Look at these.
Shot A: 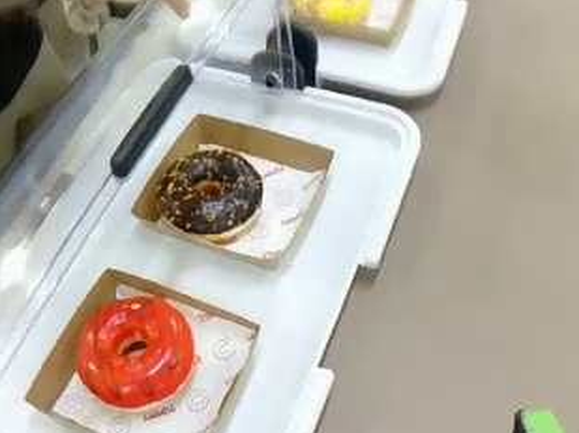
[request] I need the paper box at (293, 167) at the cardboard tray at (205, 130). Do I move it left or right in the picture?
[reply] Left.
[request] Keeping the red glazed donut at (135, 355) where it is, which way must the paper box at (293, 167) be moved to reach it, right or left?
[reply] Left.
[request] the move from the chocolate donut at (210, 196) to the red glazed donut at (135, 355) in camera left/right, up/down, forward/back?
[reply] Left: 55mm / down: 129mm / back: 63mm.
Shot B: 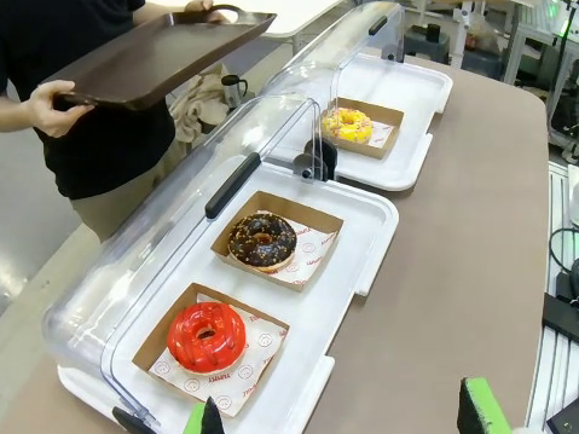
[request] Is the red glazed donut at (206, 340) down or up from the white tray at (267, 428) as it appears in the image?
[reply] Up.
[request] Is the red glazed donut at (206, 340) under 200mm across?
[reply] Yes.
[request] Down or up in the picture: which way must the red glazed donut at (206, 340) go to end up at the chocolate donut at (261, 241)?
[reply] Up.
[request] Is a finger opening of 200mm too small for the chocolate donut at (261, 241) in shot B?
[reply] No.
